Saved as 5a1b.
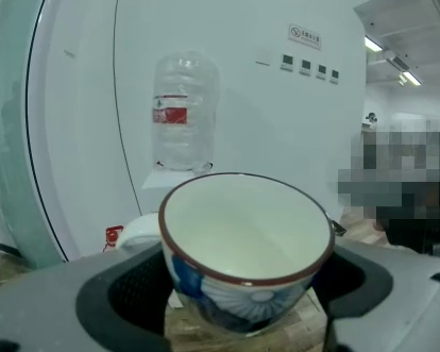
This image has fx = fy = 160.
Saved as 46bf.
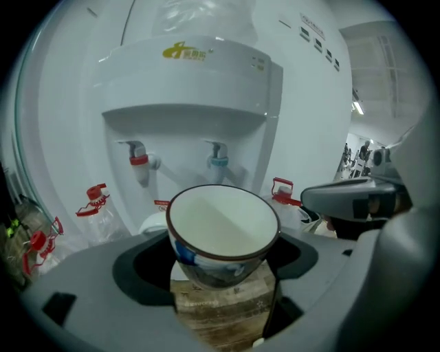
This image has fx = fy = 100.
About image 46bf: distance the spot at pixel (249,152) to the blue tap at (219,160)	65 millimetres
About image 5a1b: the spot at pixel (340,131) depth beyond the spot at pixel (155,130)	397 millimetres
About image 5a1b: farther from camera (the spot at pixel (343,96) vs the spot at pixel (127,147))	the spot at pixel (343,96)
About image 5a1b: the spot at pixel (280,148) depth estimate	913 millimetres
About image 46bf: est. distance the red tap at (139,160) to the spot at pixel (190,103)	92 millimetres
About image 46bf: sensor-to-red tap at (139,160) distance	108 millimetres
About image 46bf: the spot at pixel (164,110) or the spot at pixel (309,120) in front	the spot at pixel (164,110)
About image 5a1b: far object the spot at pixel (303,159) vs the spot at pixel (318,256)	the spot at pixel (303,159)
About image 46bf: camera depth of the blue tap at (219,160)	130 millimetres
